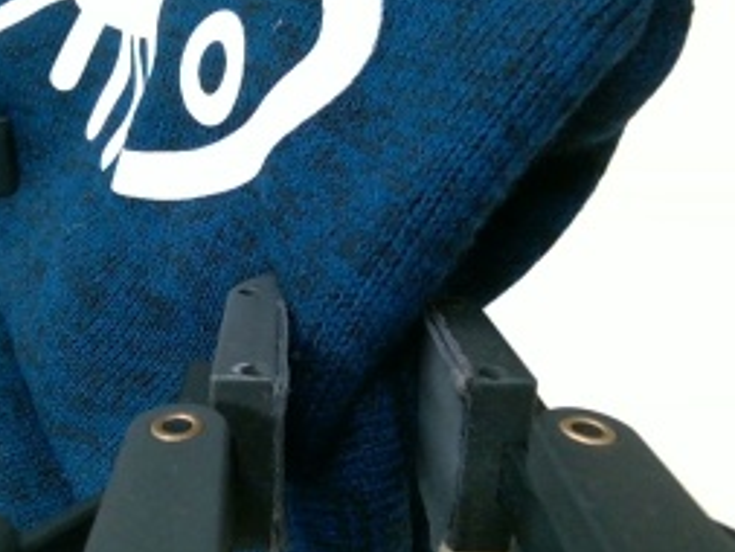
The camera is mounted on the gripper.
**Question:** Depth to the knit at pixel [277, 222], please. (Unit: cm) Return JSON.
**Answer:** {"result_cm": 9.3}

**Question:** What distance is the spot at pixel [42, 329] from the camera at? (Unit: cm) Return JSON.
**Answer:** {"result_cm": 14.5}

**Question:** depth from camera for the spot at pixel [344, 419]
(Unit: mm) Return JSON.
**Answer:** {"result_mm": 88}

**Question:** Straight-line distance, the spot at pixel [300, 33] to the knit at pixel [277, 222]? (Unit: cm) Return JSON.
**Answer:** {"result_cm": 2.9}

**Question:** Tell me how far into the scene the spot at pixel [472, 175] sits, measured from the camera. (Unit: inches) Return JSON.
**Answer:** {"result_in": 3.1}

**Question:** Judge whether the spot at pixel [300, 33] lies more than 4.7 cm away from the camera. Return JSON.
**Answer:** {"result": true}

